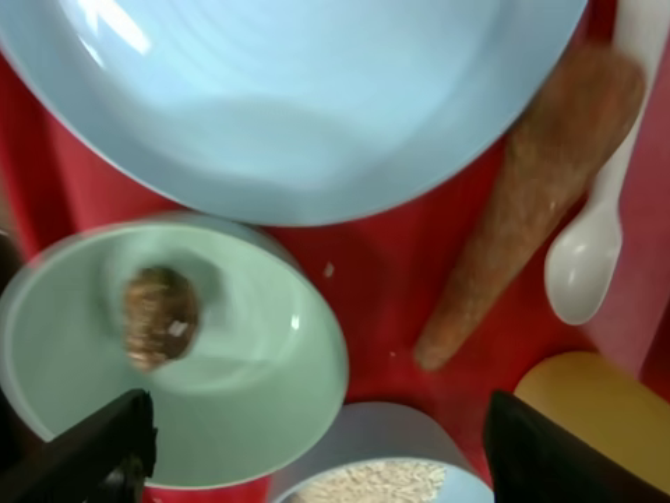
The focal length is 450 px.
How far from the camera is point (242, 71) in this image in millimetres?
157

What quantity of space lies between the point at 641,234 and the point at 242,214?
0.586 feet

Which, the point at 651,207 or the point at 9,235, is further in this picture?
the point at 651,207

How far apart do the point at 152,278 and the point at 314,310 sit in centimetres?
6.1

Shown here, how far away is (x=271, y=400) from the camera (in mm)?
193

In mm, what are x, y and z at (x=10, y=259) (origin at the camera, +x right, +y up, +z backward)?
(-134, -3, -182)

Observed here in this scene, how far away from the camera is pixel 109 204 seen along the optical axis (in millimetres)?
175

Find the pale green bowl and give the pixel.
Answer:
(175,370)

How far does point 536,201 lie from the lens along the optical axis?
0.520 feet

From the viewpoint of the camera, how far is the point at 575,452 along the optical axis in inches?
2.66

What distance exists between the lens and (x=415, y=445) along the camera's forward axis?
7.70 inches

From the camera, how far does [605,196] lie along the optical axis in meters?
0.185

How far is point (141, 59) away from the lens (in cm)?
15.1

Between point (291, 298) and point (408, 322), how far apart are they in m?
0.059

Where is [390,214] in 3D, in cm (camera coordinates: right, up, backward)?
(2.3, 1.5, -18.9)

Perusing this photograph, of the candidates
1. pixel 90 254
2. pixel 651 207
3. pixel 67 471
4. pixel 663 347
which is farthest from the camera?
pixel 663 347

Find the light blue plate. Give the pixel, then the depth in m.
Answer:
(293, 97), 0.163 m

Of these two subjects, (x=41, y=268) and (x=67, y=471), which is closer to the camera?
(x=67, y=471)

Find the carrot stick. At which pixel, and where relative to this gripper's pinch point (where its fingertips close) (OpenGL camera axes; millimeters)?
[531, 196], offset (71, 53, -63)
